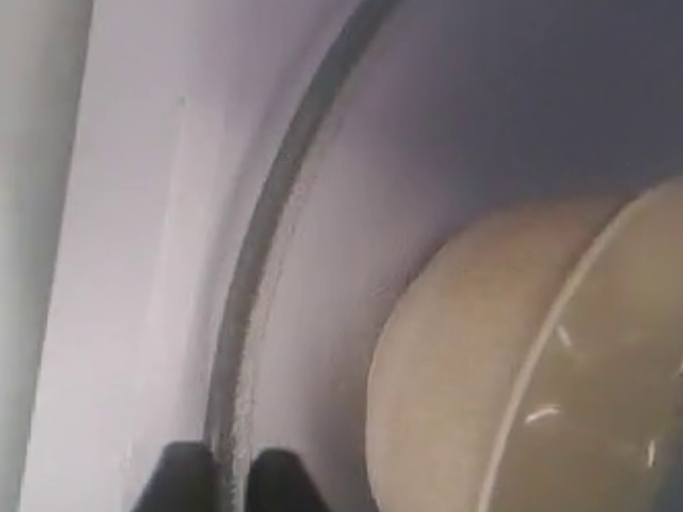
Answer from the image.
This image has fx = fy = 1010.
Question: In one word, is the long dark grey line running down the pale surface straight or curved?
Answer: Curved

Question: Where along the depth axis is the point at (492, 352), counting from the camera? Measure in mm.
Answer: 219 mm

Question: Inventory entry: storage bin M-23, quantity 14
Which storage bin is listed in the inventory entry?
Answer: The storage bin listed is M-23.

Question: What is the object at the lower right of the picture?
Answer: A cream bowl

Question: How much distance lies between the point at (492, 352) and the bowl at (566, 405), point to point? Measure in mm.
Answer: 89 mm

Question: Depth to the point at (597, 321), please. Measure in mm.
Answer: 293 mm

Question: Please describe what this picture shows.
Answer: A close-up shows a shiny cream bowl on a pale, lilac-tinted surface with a curved grey line, and two dark gripper tips at the bottom edge.

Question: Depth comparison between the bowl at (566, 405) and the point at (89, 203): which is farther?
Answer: The bowl at (566, 405)

